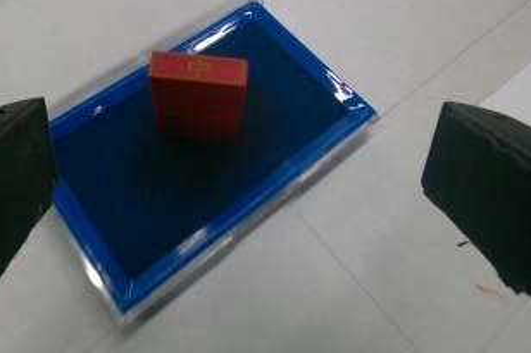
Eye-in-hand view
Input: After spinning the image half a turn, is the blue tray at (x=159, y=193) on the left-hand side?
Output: No.
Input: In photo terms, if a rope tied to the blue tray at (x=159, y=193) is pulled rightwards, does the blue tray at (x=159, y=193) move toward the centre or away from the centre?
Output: Toward the centre.
